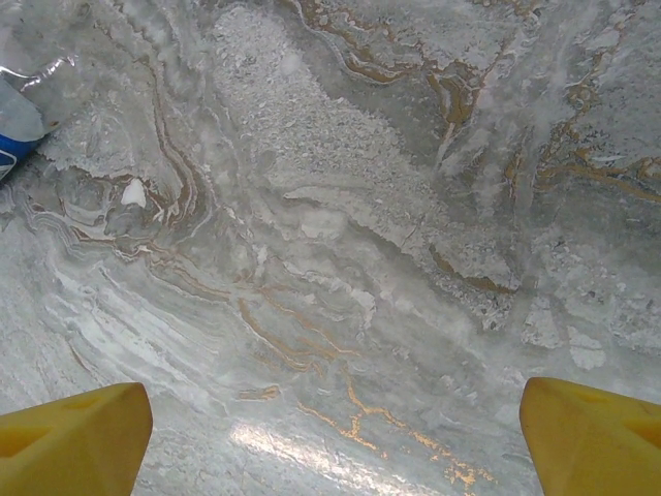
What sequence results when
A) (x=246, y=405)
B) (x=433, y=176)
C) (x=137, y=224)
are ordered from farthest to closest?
(x=137, y=224) → (x=246, y=405) → (x=433, y=176)

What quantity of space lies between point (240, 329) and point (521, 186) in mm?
153

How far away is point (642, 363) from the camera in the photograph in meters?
0.147

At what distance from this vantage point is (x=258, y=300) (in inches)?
8.34

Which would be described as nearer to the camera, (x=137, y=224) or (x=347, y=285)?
(x=347, y=285)

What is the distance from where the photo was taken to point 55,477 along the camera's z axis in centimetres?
6.4

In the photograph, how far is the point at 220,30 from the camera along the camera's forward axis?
0.242m

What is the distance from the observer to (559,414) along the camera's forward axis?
0.079m

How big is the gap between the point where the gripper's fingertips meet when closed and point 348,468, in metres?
0.112

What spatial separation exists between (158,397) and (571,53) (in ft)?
0.880

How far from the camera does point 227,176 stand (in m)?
0.228

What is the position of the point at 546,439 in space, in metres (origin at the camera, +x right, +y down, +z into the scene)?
(0.045, 0.040, 0.084)

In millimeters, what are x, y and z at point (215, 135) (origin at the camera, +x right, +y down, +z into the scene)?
(-68, -66, 235)

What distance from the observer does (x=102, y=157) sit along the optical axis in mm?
270

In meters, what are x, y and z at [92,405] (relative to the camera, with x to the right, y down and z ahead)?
(-0.047, 0.031, 0.078)

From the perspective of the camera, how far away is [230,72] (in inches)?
9.28

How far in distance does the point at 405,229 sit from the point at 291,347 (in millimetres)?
81

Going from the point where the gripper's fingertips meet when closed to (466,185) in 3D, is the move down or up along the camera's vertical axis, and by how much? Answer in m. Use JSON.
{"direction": "up", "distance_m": 0.063}

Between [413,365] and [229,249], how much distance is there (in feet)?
0.375

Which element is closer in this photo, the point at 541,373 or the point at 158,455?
the point at 541,373

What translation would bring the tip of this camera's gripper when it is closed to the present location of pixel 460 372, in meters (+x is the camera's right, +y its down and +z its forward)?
(0.053, 0.017, 0.077)

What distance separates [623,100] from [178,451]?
0.270 metres

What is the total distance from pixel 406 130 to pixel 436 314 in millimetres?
87

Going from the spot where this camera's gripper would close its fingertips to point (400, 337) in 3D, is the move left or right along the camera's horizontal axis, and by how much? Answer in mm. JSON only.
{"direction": "right", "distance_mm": 30}

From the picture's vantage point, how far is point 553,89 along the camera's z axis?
169 mm

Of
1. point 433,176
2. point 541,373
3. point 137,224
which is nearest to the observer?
point 541,373

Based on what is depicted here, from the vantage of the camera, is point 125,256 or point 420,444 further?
point 125,256
